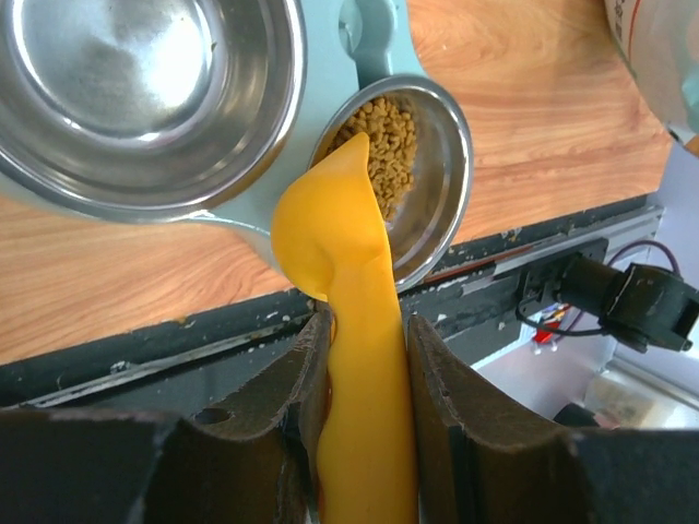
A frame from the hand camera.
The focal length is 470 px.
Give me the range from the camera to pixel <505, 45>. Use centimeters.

37.0cm

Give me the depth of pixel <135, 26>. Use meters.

0.205m

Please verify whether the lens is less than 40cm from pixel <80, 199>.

yes

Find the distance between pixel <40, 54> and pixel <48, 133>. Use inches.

1.2in

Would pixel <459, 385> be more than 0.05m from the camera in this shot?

yes

